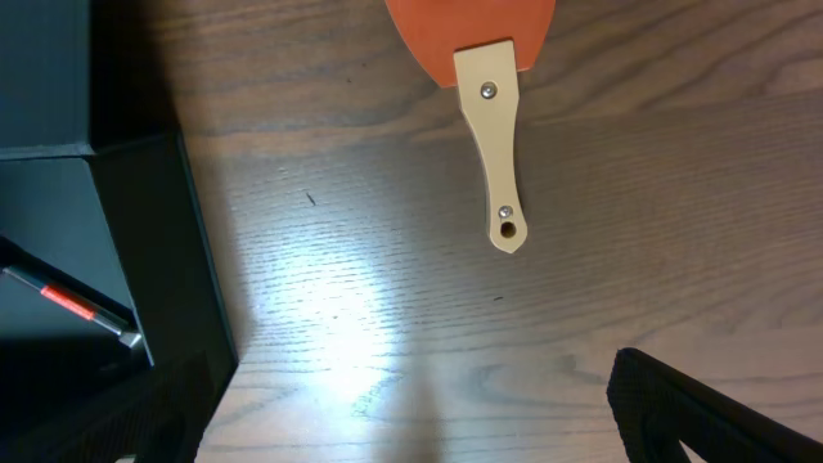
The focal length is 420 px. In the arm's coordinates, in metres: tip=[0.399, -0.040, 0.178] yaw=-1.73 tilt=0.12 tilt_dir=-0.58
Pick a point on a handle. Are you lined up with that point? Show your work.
Handle: at (484, 63)
Where the gripper would land: (395, 191)
Gap right in the image ≈ 0.049 m
Gap up in the image ≈ 0.078 m
Image right, in the arm's axes = (cos(yaw), sin(yaw)) = (cos(-1.73), sin(-1.73)) = (-0.159, -0.987)
Image up, in the arm's axes = (-sin(yaw), cos(yaw)) = (0.987, -0.159)
Move = gap right × image right + gap up × image up = 0.049 × (-0.159, -0.987) + 0.078 × (0.987, -0.159) = (0.069, -0.061) m
New position = tip + move = (0.399, -0.040) + (0.069, -0.061) = (0.468, -0.101) m
Distance to move = √(0.069² + (-0.061)²) = 0.092 m
Lined up (within 0.02 m)? 0.092 ≥ 0.02, so no
